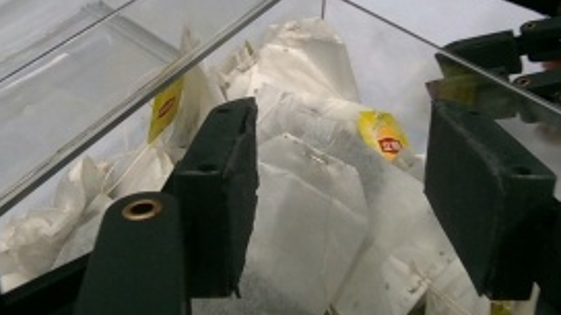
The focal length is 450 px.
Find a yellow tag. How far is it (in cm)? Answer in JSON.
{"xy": [380, 126], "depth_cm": 16.5}
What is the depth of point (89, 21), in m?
0.30
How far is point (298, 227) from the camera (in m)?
0.11
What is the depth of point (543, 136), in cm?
14.2
